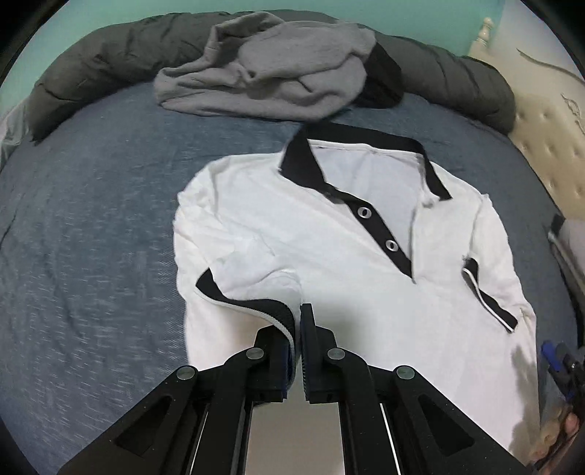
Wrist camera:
### Please tell me the depth of the white polo shirt seen at (329, 234) as seen from the camera. Roughly is fine.
Roughly 20 cm.

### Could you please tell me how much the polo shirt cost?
I can't tell the shirt's price from this photo.

### Of the spot at (339, 304) and the crumpled grey garment seen at (278, 73), is the latter farther from the camera?
Yes.

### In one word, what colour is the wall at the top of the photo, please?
Green

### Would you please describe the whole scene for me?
A short-sleeved polo shirt with contrasting trim is laid out on a dark bedspread, with the gripper reaching over it. A crumpled piece of fabric lies behind it near a long dark cushion or rolled bedding. Part of a tufted headboard and a person's hand can be seen at the right side.

